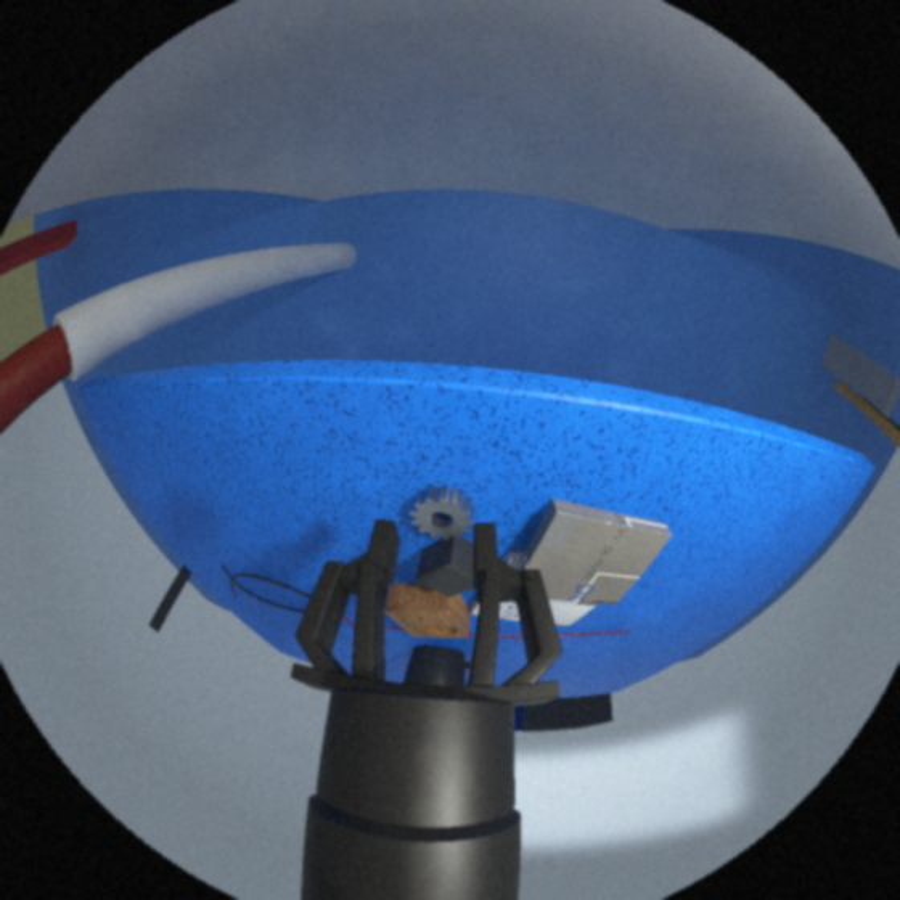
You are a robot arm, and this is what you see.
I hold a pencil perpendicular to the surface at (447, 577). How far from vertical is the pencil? 1 deg
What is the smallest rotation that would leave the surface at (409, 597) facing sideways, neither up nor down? 0 deg
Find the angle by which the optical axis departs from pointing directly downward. 37 deg
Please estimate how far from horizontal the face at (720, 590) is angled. 0 deg
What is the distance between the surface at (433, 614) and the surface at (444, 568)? 8.3 centimetres
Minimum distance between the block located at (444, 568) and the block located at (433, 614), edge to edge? 2.6 centimetres
